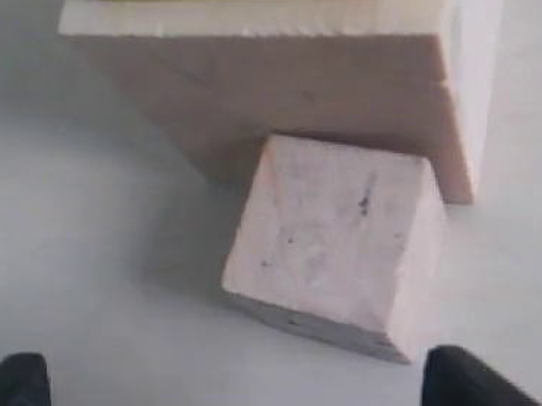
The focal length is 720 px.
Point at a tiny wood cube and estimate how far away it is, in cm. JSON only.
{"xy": [332, 260], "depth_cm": 15.5}
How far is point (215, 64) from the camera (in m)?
0.15
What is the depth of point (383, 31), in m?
0.12
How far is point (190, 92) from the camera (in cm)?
16.5
